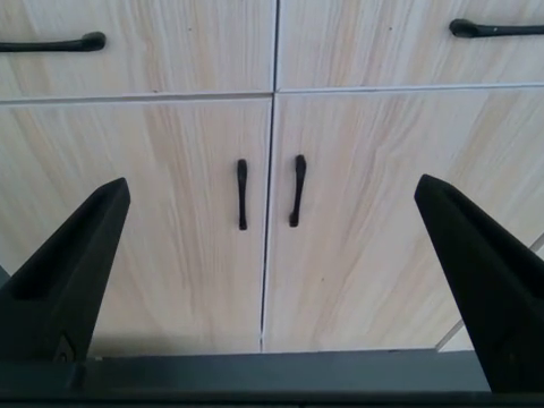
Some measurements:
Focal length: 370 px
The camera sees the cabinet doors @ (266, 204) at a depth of 57.4 centimeters.
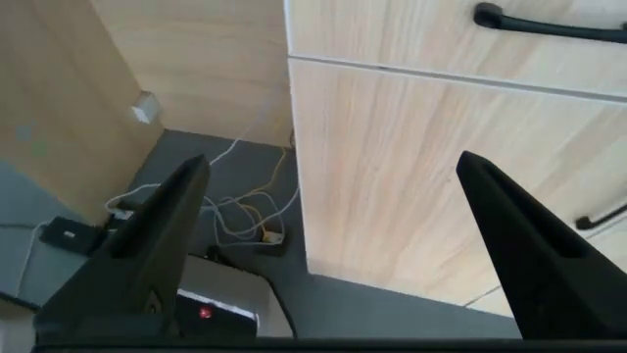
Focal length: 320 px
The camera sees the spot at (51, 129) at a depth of 85.2 centimeters.
